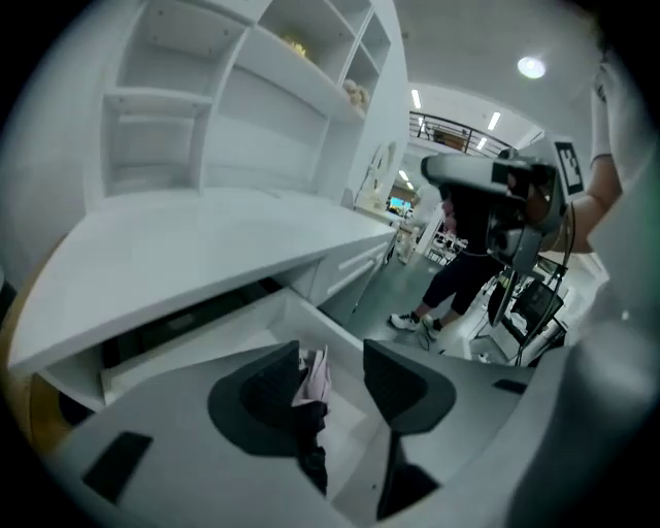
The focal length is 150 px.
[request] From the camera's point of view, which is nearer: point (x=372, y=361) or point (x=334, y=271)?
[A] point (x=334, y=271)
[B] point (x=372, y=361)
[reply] [B] point (x=372, y=361)
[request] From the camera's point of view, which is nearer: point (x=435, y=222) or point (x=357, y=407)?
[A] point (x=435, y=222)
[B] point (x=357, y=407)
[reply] [B] point (x=357, y=407)
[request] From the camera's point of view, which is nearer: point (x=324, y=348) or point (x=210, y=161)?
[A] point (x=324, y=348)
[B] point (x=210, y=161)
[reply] [A] point (x=324, y=348)
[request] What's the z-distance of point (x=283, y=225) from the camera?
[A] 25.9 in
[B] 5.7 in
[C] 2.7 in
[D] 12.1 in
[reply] [D] 12.1 in
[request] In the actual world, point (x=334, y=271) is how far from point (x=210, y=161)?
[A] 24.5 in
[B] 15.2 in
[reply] [A] 24.5 in
